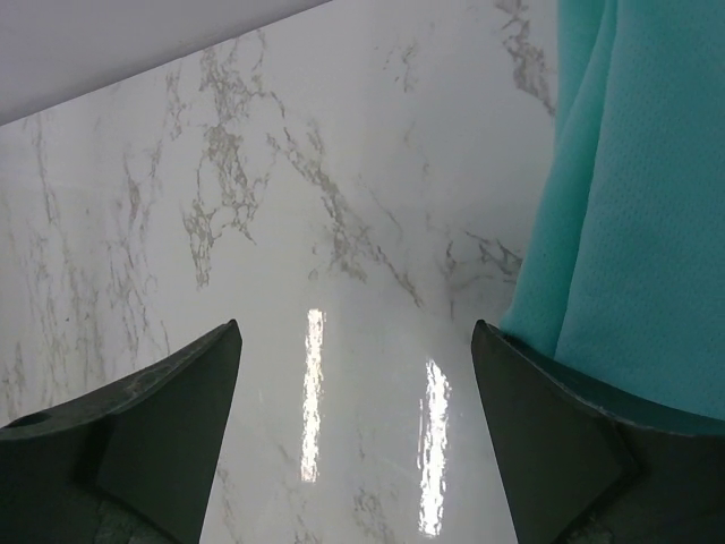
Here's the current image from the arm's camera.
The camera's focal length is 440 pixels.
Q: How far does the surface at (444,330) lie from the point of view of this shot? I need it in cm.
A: 17.0 cm.
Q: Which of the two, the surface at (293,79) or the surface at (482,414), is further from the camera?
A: The surface at (293,79).
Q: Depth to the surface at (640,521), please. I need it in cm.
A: 6.4 cm.
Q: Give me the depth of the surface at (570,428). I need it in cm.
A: 8.1 cm.
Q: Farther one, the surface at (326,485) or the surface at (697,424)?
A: The surface at (326,485).
